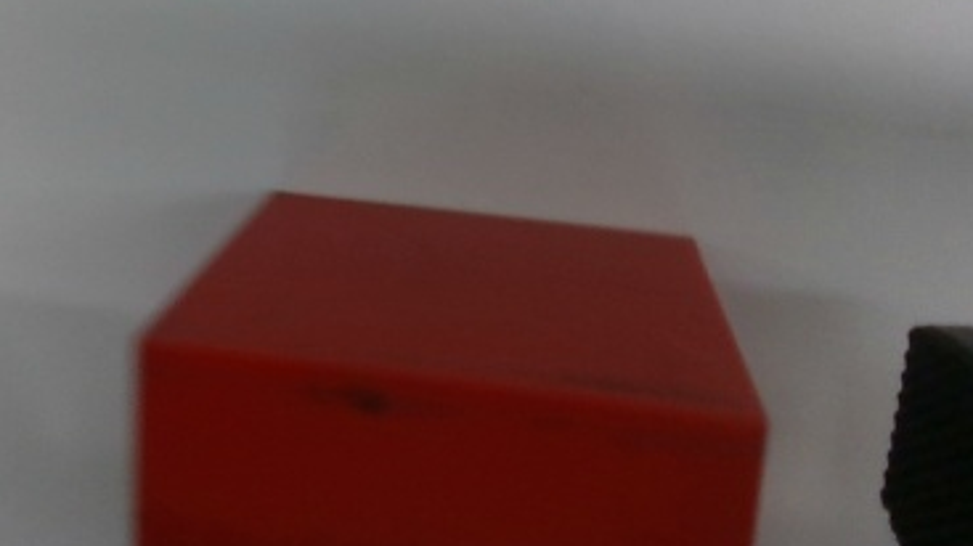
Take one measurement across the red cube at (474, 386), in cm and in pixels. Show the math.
Physical span ~ 6.0 cm
Edge pixels: (139, 386), (754, 386)
Span in pixels = 754 - 139 = 615 px
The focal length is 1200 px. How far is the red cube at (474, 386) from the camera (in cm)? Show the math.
Depth = focal length * physical span / span in pixels = 1200 * 6.0 / 615 = 11.7 cm
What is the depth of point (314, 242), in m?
0.138
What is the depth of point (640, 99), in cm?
14.2
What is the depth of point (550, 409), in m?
0.109
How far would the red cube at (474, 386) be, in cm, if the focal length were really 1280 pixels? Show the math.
Depth = focal length * physical span / span in pixels = 1280 * 6.0 / 615 = 12.5 cm
